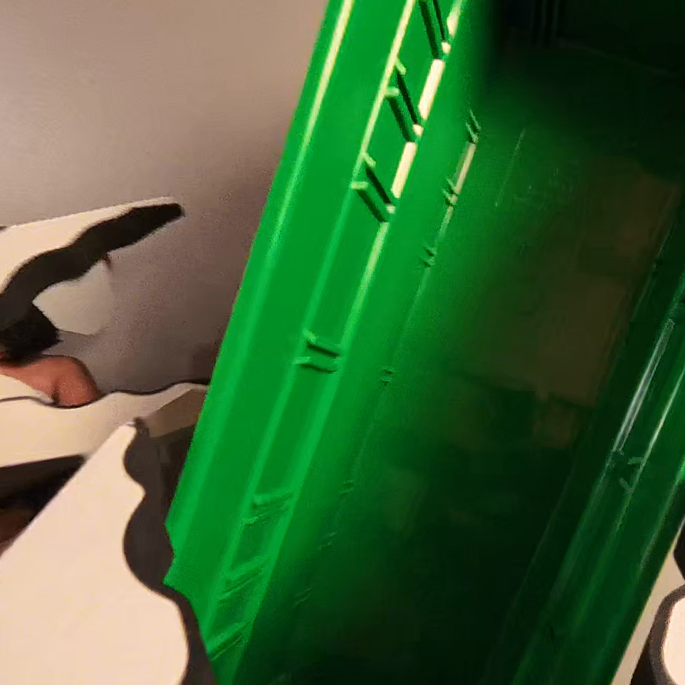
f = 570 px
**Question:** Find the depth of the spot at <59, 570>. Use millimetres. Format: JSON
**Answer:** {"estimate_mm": 85}

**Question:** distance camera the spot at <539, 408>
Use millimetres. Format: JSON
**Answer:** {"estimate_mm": 197}

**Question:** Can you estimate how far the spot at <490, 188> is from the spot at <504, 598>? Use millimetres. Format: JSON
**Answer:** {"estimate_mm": 149}

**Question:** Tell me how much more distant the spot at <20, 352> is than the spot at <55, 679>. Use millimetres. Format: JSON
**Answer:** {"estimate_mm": 211}

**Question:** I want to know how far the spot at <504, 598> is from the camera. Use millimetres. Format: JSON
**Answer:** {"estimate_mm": 192}

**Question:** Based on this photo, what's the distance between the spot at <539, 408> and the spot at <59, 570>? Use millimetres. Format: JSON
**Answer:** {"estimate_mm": 159}

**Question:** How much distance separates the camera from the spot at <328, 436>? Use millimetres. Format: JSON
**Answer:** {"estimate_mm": 187}

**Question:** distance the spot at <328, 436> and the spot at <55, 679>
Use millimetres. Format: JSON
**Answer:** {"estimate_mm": 124}

